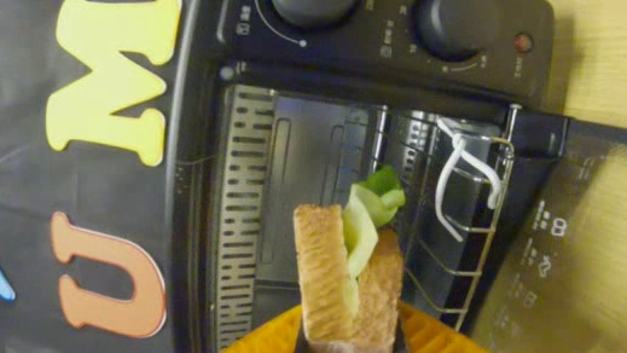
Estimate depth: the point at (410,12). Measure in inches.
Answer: 4.5 inches
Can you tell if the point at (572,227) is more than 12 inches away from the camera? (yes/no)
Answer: No
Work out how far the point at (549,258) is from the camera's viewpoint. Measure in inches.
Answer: 6.7 inches
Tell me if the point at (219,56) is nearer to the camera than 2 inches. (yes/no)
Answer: No
